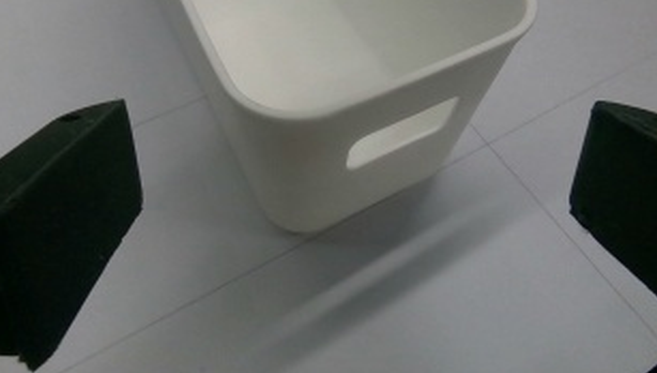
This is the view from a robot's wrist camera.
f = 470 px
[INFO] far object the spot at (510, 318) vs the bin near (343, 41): bin near (343, 41)
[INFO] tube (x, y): Tube not found.
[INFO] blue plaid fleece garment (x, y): No blue plaid fleece garment in view.
